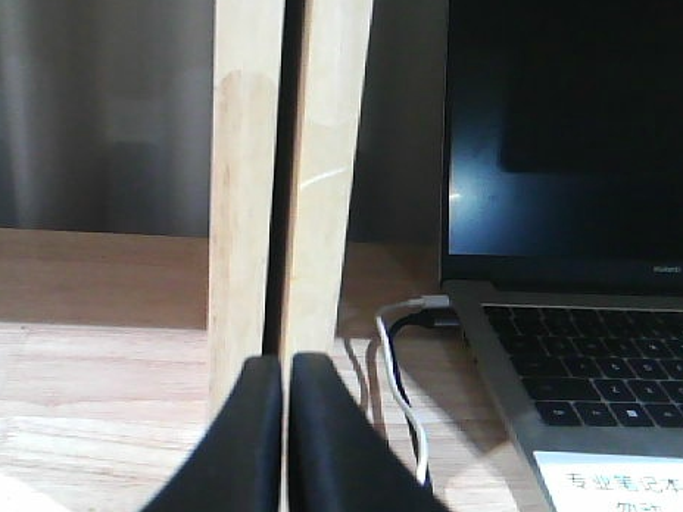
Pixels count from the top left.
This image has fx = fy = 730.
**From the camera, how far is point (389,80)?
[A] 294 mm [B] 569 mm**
[B] 569 mm

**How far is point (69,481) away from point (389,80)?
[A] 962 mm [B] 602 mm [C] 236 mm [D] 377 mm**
[D] 377 mm

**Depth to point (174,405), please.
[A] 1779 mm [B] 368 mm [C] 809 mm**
[B] 368 mm

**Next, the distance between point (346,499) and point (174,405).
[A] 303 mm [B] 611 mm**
[A] 303 mm

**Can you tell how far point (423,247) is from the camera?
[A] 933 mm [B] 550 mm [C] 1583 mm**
[B] 550 mm

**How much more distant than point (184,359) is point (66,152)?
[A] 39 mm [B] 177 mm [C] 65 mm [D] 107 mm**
[B] 177 mm

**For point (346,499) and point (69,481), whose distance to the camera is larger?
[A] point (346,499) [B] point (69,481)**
[B] point (69,481)

